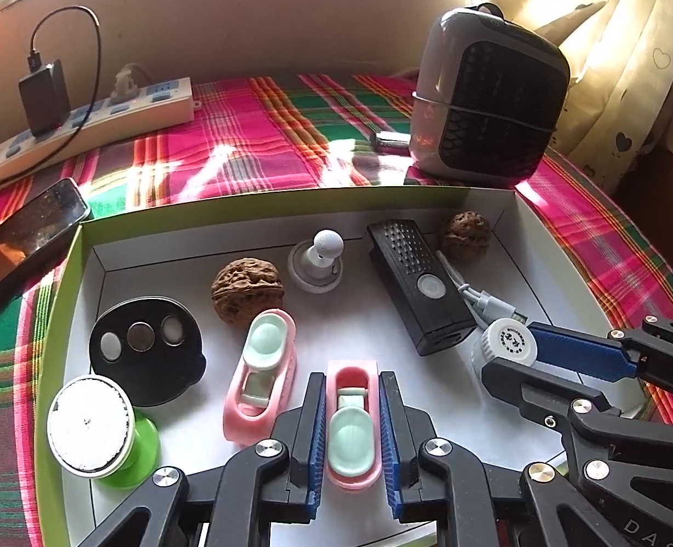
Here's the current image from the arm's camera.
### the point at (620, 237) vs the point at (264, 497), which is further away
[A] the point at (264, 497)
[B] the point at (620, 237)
B

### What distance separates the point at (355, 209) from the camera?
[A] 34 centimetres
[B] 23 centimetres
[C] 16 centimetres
C

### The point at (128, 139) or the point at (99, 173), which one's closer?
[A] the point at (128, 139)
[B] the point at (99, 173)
B

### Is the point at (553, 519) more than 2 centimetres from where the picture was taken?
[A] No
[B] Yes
B

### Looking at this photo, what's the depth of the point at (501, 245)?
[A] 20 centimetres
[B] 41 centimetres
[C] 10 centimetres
A

